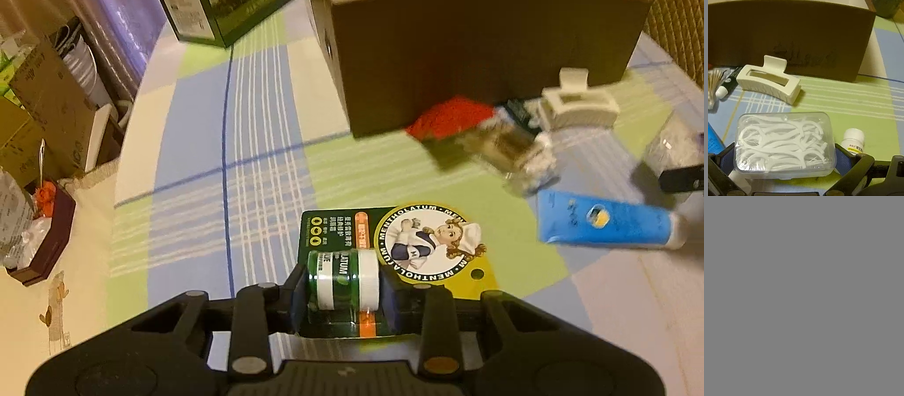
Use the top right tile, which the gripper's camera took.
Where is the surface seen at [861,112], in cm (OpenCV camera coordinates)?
(7.7, 1.8, 22.4)

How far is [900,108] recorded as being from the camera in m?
0.23

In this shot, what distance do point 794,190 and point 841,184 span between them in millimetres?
113

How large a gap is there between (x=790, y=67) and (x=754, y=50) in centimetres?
5.8

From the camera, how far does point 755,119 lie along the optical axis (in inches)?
5.07

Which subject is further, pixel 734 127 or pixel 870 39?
pixel 870 39

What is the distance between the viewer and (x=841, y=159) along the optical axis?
0.11 meters

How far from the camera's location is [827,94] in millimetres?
239

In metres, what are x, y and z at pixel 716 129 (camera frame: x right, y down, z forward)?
(-0.117, 0.041, 0.197)

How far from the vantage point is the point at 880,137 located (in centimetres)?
20.1

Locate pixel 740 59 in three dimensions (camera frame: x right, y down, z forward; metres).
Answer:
(-0.101, -0.062, 0.248)

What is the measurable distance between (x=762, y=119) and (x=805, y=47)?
0.408 feet

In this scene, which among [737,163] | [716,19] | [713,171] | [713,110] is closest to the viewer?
[713,171]

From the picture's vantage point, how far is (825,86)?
0.25 metres

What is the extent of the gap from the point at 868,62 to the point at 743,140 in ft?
0.81

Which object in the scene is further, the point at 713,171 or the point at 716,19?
the point at 716,19

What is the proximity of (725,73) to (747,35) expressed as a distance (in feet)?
0.27

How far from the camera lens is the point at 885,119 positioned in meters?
0.22

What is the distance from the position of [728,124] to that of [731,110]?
0.074ft

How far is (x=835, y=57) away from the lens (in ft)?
0.73

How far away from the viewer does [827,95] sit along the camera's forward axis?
0.783 feet

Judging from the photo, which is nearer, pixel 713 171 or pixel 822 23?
pixel 713 171

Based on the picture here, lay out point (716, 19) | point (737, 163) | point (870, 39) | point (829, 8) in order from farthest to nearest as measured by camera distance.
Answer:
point (870, 39)
point (716, 19)
point (829, 8)
point (737, 163)
